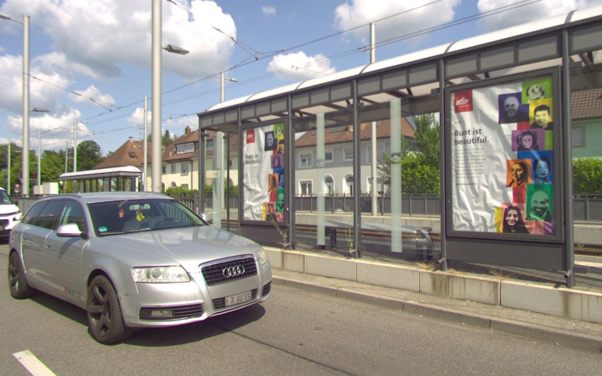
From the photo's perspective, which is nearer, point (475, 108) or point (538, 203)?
point (538, 203)

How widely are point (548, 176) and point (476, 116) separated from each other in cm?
106

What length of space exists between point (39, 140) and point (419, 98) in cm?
5287

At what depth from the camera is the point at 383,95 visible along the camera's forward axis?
7.74 meters

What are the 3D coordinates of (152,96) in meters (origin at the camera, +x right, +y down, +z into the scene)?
(-3.75, -2.26, 10.58)

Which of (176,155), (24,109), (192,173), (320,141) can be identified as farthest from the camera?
(176,155)

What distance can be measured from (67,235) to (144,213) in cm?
170

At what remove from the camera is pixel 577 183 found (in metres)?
4.21

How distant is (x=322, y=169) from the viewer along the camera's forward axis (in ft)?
21.6

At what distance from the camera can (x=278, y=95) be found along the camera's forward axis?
284 inches

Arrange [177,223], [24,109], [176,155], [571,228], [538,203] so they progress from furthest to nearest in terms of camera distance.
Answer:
[176,155] → [24,109] → [177,223] → [538,203] → [571,228]

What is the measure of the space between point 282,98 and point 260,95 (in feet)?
2.95

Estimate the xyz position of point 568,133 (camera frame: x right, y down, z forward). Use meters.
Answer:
(2.79, -0.55, 4.20)

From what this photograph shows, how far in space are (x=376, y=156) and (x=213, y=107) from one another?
28.7m

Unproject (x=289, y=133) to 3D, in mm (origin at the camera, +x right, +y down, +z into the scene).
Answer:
(-190, -901, 7063)

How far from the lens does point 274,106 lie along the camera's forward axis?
730 centimetres

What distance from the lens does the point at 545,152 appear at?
440cm

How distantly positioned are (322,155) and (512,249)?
3097mm

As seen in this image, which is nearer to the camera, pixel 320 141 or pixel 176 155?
pixel 320 141

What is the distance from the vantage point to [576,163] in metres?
4.20

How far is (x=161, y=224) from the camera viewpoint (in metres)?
5.32

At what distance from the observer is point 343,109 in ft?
27.8

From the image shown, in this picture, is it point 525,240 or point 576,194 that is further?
point 525,240
